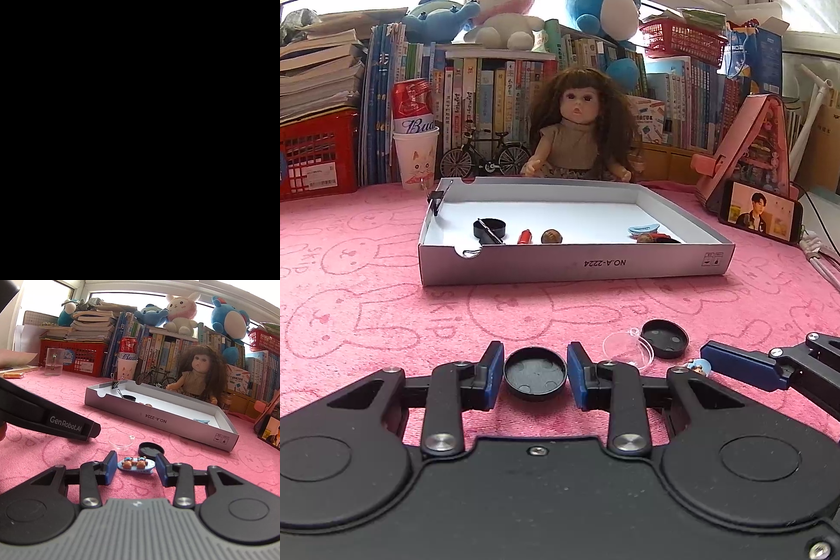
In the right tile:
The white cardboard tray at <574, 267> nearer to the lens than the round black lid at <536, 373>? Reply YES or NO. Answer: NO.
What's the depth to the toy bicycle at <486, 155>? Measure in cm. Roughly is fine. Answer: 56cm.
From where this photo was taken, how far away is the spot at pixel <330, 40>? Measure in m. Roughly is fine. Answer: 0.31m.
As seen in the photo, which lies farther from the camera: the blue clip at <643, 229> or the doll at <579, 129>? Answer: The doll.
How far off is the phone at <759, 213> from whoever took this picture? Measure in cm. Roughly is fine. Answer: 47cm.
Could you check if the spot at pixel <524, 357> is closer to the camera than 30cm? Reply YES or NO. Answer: YES.
